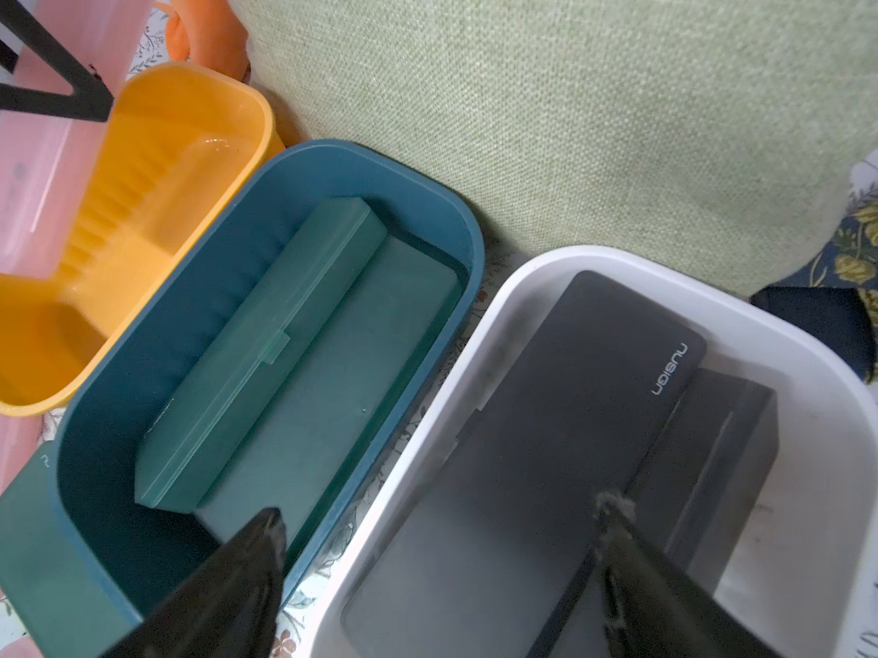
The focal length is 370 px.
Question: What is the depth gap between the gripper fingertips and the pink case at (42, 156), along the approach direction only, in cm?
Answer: 15.4 centimeters

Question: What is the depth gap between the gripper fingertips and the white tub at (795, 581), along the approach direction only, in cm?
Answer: 3.0 centimeters

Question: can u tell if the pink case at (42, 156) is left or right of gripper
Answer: left

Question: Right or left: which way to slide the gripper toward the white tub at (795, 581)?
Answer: right

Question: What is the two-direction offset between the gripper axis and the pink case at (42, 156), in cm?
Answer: left: 21.9 centimeters and up: 7.4 centimeters

